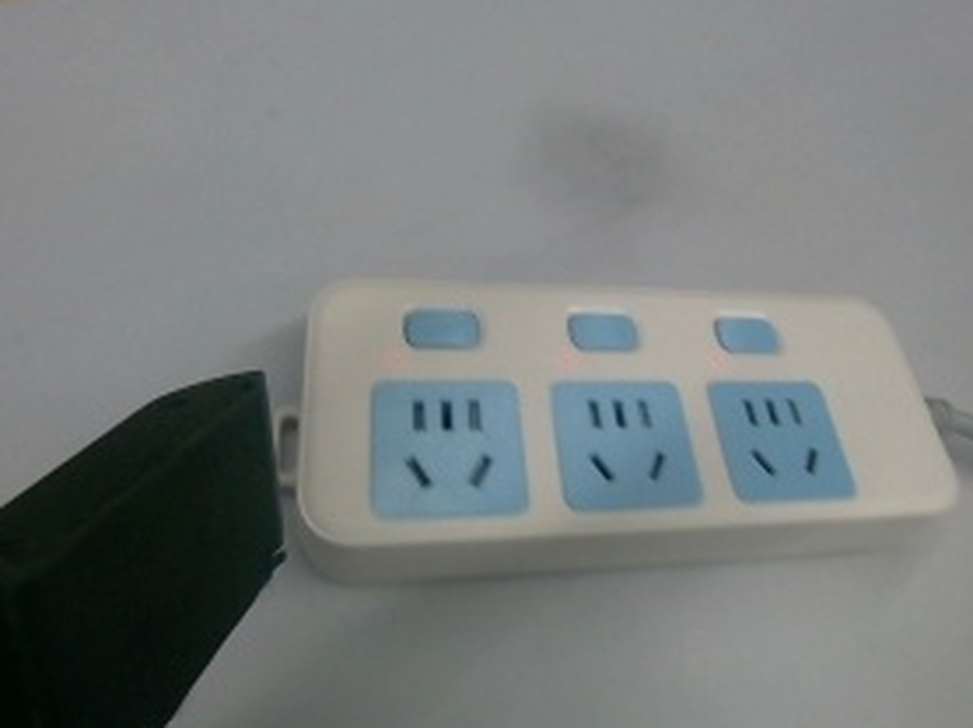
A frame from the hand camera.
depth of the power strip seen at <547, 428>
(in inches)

Roughly 7 inches.

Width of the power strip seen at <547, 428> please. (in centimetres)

Roughly 7 centimetres.

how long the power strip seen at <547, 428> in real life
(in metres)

Roughly 0.17 metres.

